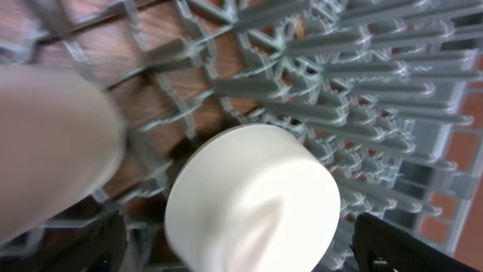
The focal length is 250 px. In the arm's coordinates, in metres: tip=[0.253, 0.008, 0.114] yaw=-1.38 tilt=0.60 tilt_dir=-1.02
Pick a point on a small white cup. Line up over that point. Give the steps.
Small white cup: at (253, 199)
Going straight down, the gripper lands at: (159, 152)
Offset right in the image ≈ 0.029 m
Offset up in the image ≈ -0.011 m
Image right, in the arm's axes = (cos(yaw), sin(yaw)) = (cos(-1.38), sin(-1.38)) = (0.190, -0.982)
Image up, in the arm's axes = (-sin(yaw), cos(yaw)) = (0.982, 0.190)
Move = offset right × image right + offset up × image up = 0.029 × (0.190, -0.982) + (-0.011) × (0.982, 0.190) = (-0.005, -0.031) m
Target = tip + move = (0.253, 0.008) + (-0.005, -0.031) = (0.248, -0.023) m
Length of the move = √((-0.005)² + (-0.031)²) = 0.031 m
Already lined up (within 0.02 m)? 0.031 ≥ 0.02, so no
